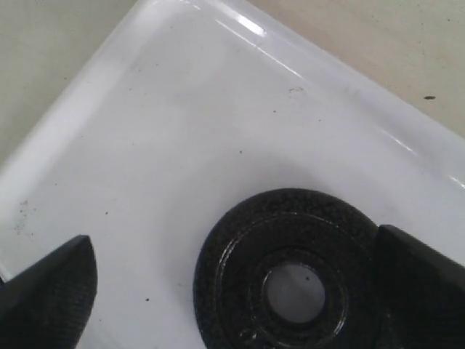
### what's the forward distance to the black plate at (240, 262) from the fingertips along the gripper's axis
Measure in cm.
It's 3.4 centimeters.

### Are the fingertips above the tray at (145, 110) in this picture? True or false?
False.

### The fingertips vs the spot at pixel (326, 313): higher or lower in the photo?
The fingertips are higher in the photo.

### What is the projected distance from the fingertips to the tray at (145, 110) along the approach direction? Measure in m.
About 0.098 meters.

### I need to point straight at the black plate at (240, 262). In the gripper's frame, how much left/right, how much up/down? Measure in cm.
Move 0.3 centimeters to the right and 2.6 centimeters down.

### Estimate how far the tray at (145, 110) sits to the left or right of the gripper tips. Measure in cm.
Should be 4.8 centimeters to the left.

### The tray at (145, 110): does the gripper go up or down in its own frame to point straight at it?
To aim directly at the tray at (145, 110), the end effector must shift, in its own frame, up.

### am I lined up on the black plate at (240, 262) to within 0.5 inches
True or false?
false

